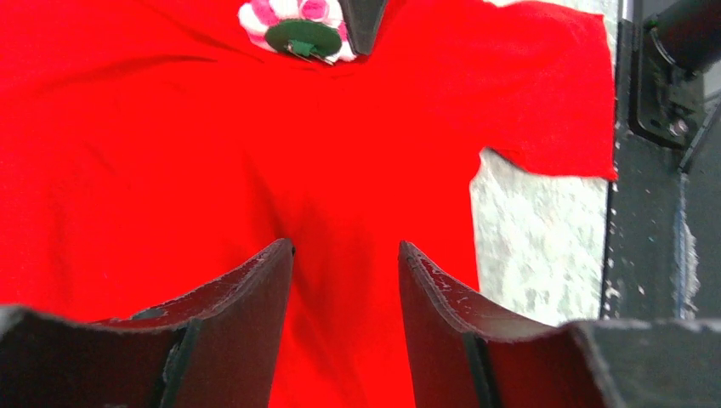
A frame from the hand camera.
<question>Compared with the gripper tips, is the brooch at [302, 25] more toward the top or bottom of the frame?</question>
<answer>The brooch at [302, 25] is nearer the top of the frame than the gripper tips.</answer>
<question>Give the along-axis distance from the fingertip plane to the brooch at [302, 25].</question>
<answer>Estimated 11.5 centimeters.</answer>
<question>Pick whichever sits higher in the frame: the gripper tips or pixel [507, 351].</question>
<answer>The gripper tips are higher in the frame.</answer>
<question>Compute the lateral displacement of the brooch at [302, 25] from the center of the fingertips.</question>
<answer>Around 2.5 centimeters to the left.</answer>
